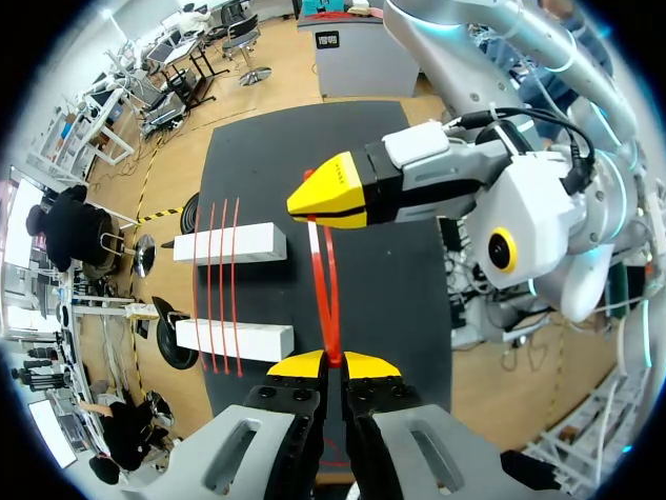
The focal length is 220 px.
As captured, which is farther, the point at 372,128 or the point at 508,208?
the point at 372,128

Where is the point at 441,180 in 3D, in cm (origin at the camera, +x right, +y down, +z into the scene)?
(6.1, -4.0, 11.1)

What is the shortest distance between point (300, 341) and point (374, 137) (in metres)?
0.611

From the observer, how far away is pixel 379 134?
612mm

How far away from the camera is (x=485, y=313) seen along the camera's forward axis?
968 millimetres

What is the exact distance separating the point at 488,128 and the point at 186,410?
2155 mm

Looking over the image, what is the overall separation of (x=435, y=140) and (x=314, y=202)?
0.073 m

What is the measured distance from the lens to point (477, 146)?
0.293 ft

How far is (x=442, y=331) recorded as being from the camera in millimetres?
490

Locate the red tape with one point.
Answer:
(333, 306)

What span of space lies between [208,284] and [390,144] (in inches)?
21.86

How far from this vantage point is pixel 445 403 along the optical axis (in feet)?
1.459

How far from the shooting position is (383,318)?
507mm

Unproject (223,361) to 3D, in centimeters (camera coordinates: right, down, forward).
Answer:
(-30.1, 30.1, 50.0)

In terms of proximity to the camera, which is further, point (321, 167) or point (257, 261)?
point (257, 261)

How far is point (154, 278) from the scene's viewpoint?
4.615ft

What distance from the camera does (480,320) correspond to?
101.2 centimetres

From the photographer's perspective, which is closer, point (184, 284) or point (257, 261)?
point (257, 261)
